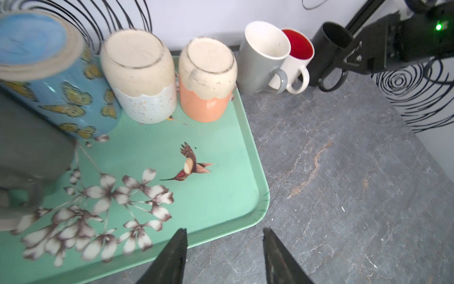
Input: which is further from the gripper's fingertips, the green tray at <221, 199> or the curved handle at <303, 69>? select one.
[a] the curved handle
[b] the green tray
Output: [a]
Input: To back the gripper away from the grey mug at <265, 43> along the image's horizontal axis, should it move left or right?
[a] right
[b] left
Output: [b]
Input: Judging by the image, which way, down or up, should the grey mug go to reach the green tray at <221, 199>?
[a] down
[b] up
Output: [a]
